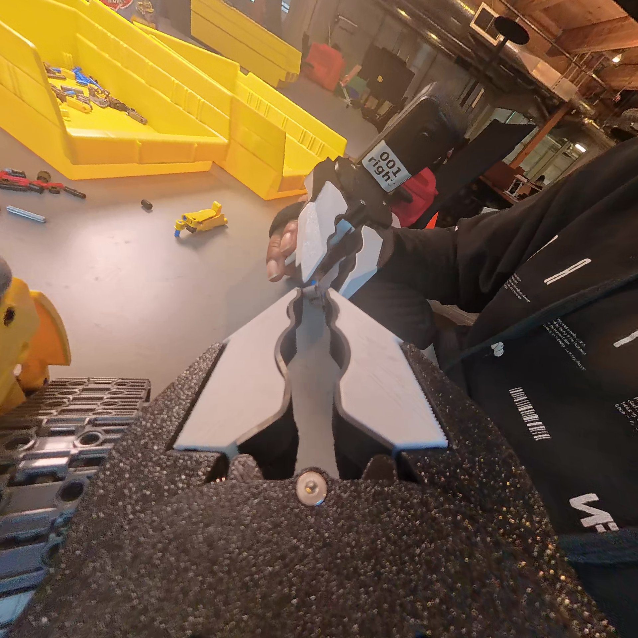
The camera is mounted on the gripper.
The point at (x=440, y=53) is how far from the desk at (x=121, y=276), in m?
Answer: Straight line: 6.457m.
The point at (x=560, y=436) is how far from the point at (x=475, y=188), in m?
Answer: Straight line: 3.924m.
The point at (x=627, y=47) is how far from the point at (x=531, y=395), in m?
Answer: Straight line: 6.474m.
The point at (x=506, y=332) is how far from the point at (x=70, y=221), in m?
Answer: Straight line: 0.415m.
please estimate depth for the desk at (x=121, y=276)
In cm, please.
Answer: Its depth is about 21.8cm.
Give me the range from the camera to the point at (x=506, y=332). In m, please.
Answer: Somewhere near 0.267m.
